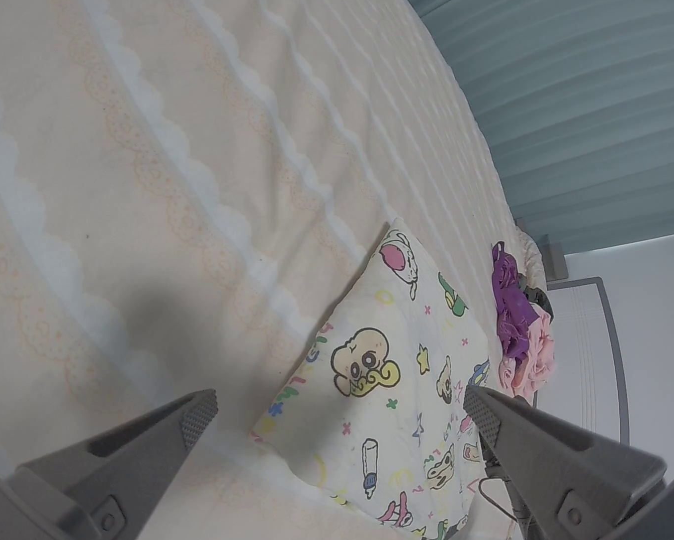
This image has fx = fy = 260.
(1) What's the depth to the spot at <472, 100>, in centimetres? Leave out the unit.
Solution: 110.1
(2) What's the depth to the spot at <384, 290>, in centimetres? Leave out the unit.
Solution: 16.0
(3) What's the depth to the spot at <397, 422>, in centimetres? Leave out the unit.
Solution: 14.5
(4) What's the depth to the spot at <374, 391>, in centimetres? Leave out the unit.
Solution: 13.5
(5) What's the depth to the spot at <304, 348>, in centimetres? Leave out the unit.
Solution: 14.7
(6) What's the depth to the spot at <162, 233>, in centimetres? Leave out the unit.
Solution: 10.1
